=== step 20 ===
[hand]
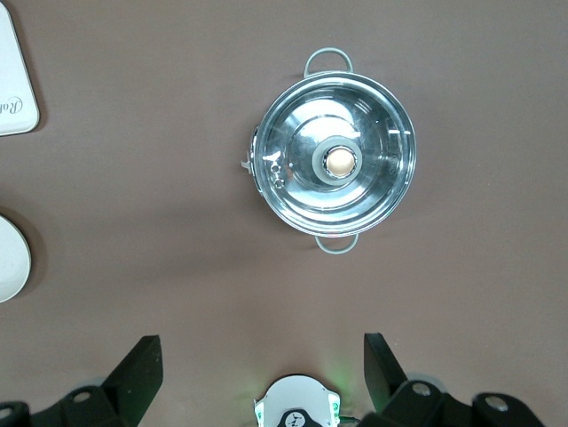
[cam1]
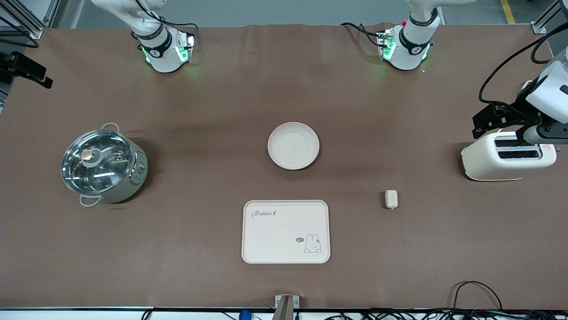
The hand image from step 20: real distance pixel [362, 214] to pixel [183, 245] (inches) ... 13.8
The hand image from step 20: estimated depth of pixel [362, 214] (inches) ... 21.6
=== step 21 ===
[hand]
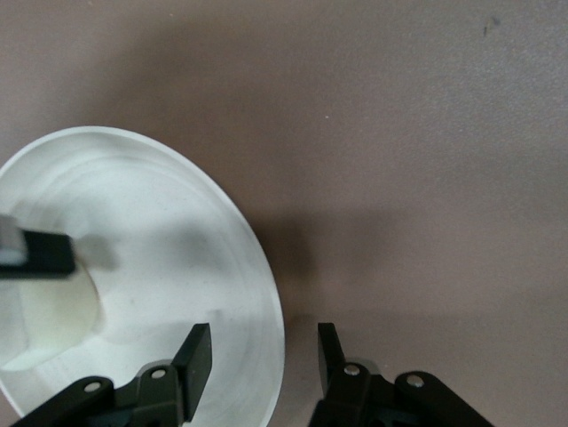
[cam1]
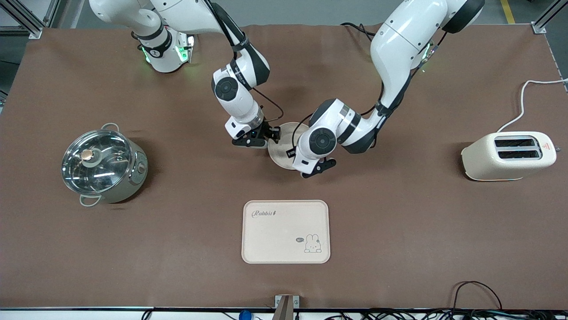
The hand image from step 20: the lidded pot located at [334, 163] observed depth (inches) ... 18.1
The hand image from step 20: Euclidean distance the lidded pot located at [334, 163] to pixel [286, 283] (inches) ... 12.5
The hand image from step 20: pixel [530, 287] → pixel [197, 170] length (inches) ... 27.8
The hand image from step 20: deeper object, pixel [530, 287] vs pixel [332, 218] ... pixel [530, 287]
